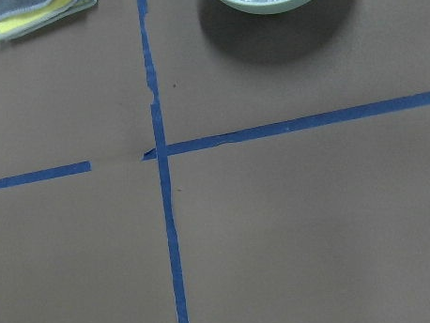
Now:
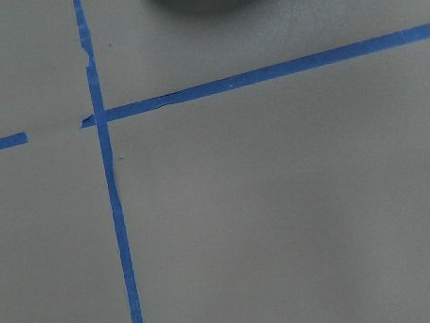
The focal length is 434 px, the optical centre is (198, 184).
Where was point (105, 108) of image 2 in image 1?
[166, 143]
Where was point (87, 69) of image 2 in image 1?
[152, 106]
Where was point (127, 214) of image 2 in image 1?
[182, 243]
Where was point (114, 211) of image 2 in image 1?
[169, 240]
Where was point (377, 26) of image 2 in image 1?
[429, 82]
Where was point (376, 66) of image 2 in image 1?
[427, 118]
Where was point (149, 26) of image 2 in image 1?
[212, 71]
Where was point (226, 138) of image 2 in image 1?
[281, 177]
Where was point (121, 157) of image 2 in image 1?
[179, 189]
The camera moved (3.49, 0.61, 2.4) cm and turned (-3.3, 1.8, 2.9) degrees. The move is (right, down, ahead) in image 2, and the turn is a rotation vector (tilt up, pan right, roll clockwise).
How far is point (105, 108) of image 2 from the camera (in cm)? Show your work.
Same point in image 1: (166, 143)
Lens distortion: small
With the camera's turn undone = (166, 143) rotated by (3.3, -1.8, -2.9) degrees = (149, 120)
Shift in x = 149 - 105 = 44 px
Pixels from centre = 149 - 198 = -49 px
Depth = (focal length * move right - pixels from centre * move ahead) / shift = (434 * 3.49 - (-49) * 2.4) / 44 = (1514.66 - (-117.6)) / 44 = 1632.26 / 44 = 37.1 cm
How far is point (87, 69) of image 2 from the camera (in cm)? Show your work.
Same point in image 1: (152, 106)
Lens distortion: small
With the camera's turn undone = (152, 106) rotated by (3.3, -1.8, -2.9) degrees = (133, 82)
Shift in x = 133 - 87 = 46 px
Pixels from centre = 133 - 198 = -65 px
Depth = (focal length * move right - pixels from centre * move ahead) / shift = (434 * 3.49 - (-65) * 2.4) / 46 = (1514.66 - (-156)) / 46 = 1670.66 / 46 = 36.3 cm
